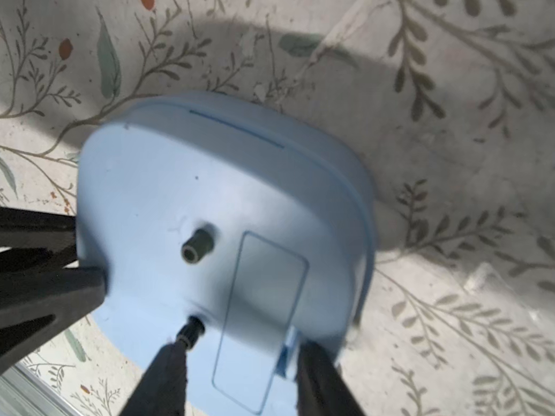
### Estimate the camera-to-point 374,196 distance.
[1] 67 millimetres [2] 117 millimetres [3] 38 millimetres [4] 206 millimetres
2

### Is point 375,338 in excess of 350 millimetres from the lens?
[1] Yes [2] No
2

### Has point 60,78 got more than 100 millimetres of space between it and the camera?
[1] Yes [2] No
1

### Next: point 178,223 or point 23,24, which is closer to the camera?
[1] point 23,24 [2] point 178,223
2

